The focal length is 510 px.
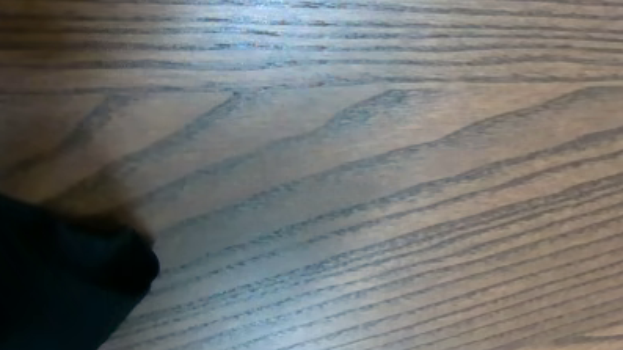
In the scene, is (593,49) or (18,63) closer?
(18,63)

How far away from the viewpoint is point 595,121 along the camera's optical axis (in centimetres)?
19.0

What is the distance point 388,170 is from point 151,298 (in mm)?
89

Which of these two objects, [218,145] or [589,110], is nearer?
[218,145]

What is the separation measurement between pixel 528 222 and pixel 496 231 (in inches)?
0.59

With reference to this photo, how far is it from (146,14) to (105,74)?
0.019 m

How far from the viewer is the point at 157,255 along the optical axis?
16.7 cm

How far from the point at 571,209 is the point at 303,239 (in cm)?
11.5

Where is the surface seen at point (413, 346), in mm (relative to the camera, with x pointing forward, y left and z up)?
(203, -42, -71)

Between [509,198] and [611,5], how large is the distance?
0.080 metres

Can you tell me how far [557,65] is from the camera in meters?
0.179

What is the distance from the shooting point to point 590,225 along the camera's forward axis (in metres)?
0.207

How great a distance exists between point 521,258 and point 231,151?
126 mm

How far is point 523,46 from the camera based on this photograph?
0.568ft

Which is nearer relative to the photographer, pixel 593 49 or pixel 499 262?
pixel 593 49

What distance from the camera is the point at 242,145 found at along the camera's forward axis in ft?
0.533

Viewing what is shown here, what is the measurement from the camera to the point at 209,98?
15.6cm

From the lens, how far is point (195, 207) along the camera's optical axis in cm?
16.5

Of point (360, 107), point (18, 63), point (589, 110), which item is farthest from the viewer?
point (589, 110)

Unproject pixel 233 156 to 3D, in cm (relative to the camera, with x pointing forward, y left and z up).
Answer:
(16.3, 2.3, 0.6)

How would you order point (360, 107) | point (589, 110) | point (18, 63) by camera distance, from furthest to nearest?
point (589, 110), point (360, 107), point (18, 63)

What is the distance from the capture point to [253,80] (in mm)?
157

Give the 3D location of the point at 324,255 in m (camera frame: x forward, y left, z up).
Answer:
(0.181, -0.005, -0.028)
